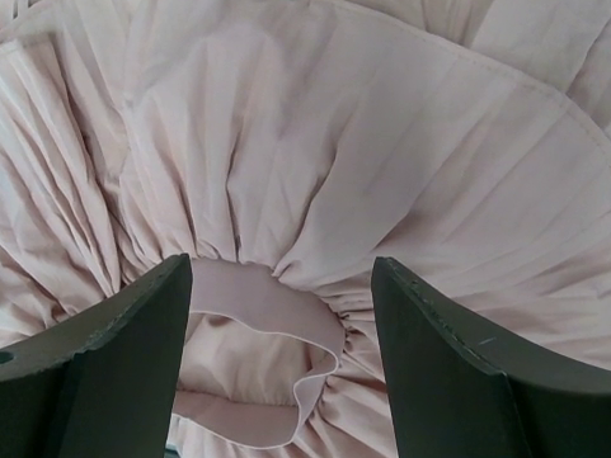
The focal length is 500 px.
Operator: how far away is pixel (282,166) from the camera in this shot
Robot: About 236 mm
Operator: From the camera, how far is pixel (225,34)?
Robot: About 239 mm
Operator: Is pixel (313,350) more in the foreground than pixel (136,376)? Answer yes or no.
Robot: No
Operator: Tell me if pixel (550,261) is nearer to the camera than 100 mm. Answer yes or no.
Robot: No
